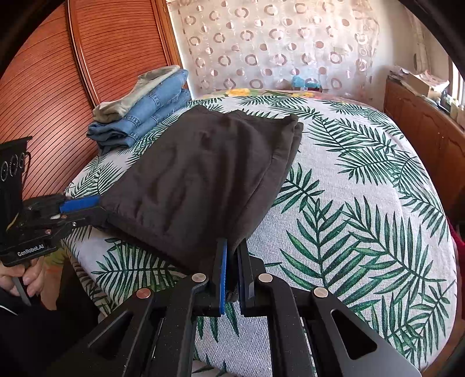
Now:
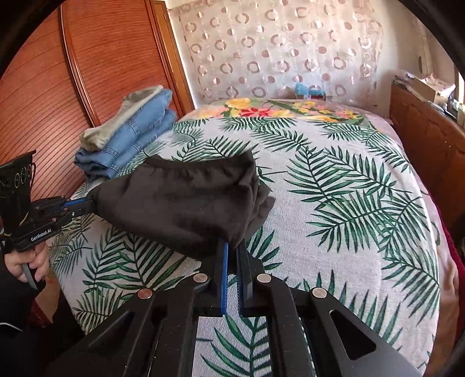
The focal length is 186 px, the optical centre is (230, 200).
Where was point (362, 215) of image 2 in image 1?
[375, 162]
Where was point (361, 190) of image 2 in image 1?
[370, 147]
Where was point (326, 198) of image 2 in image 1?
[345, 150]
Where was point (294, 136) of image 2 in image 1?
[307, 109]
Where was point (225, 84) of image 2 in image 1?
[223, 76]
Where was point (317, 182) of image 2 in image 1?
[335, 139]
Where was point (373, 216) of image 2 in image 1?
[383, 164]
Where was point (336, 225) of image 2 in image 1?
[357, 167]
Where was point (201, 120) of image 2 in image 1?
[216, 98]
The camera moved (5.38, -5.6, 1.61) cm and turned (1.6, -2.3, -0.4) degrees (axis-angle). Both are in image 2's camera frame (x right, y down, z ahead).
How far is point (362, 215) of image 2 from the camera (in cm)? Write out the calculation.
Same point in image 1: (375, 162)
Lens distortion: too large to triangulate
Estimated depth ≈ 15.2 cm
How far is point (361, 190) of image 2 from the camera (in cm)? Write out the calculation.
Same point in image 1: (370, 147)
Lens distortion: too large to triangulate
Estimated depth ≈ 17.4 cm
